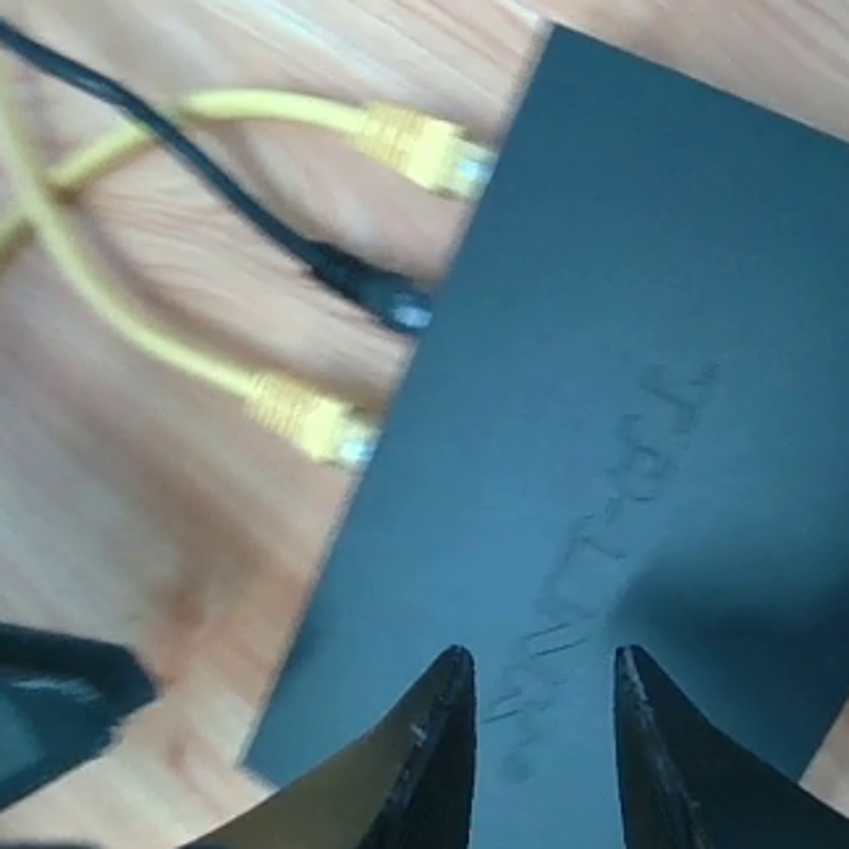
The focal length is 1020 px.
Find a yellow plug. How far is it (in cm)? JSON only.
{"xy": [425, 148], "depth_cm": 19.0}
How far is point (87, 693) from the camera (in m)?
0.173
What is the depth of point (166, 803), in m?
0.253
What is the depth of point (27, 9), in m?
0.244
